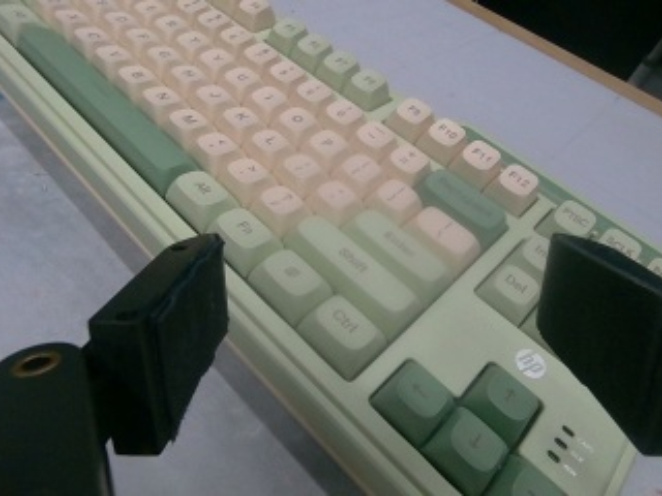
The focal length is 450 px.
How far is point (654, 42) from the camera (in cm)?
134.0
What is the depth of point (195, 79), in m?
0.199
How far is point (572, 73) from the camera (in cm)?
37.7
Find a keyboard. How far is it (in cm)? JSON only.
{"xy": [226, 127], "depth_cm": 18.7}
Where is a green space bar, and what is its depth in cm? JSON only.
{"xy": [160, 160], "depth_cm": 16.4}
